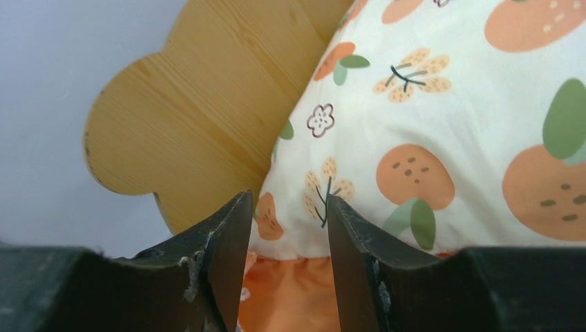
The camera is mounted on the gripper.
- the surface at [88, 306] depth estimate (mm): 37
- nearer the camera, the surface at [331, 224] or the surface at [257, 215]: surface at [331, 224]
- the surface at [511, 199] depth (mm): 116
